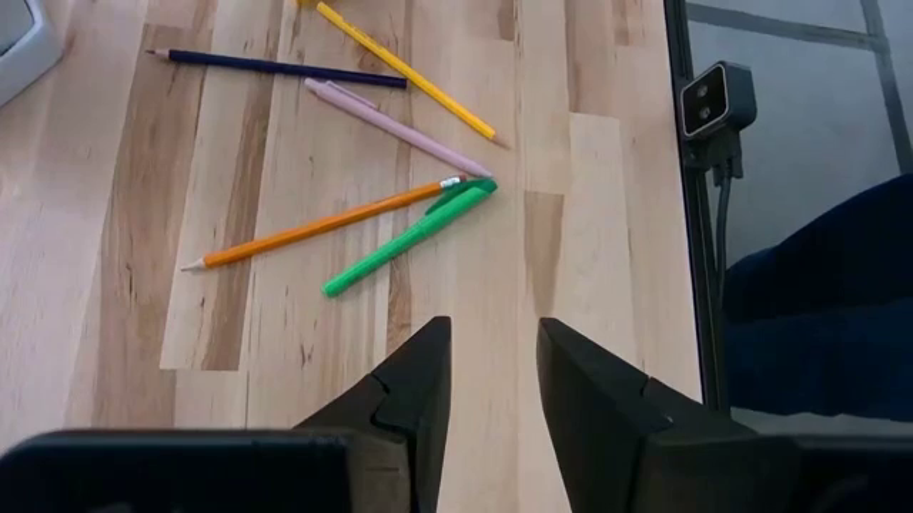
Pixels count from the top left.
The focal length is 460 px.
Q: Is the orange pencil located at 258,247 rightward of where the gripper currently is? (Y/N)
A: N.
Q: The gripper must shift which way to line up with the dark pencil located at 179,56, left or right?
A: To center on the dark pencil located at 179,56, the arm must translate left.
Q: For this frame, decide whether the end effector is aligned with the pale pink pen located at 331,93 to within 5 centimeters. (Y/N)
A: N.
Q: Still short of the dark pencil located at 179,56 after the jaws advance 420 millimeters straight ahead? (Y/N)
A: N.
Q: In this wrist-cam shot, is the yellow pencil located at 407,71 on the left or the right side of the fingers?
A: From the hand's current position, the yellow pencil located at 407,71 is to the left.
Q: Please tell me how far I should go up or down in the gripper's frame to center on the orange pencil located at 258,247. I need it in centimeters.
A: The TCP, moving up or down in the end effector's frame to center on the orange pencil located at 258,247, needs to go 3.8 centimeters down.
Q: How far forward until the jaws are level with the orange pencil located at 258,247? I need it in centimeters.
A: The forward distance from the fingertips along the approach axis to the orange pencil located at 258,247 is 18.4 centimeters.
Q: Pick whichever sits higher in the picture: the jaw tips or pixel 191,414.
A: In the picture, the jaw tips appear higher than pixel 191,414.
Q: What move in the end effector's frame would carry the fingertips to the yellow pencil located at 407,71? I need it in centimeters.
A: Measured from the fingertips in gripper coordinates, the yellow pencil located at 407,71 lies 5.0 centimeters to the left, 7.0 centimeters up and 27.4 centimeters forward.
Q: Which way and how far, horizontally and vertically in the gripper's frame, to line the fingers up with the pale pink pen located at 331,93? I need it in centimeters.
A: The alignment correction needed for the pale pink pen located at 331,93 in the gripper's frame is 10.2 centimeters to the left and 5.6 centimeters up.
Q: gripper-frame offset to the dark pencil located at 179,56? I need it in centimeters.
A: Measured from the fingertips in gripper coordinates, the dark pencil located at 179,56 lies 20.3 centimeters to the left, 8.0 centimeters up and 24.5 centimeters forward.
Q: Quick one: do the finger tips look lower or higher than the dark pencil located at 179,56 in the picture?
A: In the picture, the finger tips appear lower than the dark pencil located at 179,56.
